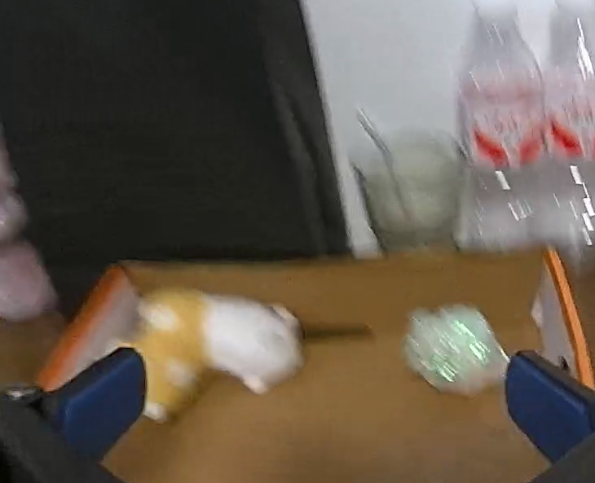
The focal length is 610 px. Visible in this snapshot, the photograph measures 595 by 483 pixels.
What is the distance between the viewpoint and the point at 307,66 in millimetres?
425

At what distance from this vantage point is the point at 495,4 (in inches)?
15.35

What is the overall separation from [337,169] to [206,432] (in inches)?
9.65

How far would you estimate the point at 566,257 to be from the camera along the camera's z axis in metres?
0.485

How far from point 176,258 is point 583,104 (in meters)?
0.332

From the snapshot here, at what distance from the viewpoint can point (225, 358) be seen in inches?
16.53

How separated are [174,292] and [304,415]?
0.136m

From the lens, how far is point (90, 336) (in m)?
0.418

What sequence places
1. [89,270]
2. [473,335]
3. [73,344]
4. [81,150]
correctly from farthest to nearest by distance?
[89,270] → [81,150] → [73,344] → [473,335]

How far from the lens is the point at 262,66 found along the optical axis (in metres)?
0.368

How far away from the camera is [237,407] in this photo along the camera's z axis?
421mm

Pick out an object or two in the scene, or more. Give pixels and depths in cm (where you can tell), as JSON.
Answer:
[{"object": "open cardboard box", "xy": [558, 303]}, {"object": "tall black paper bag", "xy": [147, 99], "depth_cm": 40.8}, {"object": "straw", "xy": [376, 134], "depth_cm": 50.4}]

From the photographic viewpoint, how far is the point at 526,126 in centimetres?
41.3

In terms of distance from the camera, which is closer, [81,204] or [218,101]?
[218,101]

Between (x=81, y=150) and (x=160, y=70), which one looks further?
(x=81, y=150)

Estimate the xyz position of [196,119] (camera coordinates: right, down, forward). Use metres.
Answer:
(-0.070, -0.083, 0.404)

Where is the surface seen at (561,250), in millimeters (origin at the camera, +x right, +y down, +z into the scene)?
(223, 9, 482)

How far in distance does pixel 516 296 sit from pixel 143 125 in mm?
294
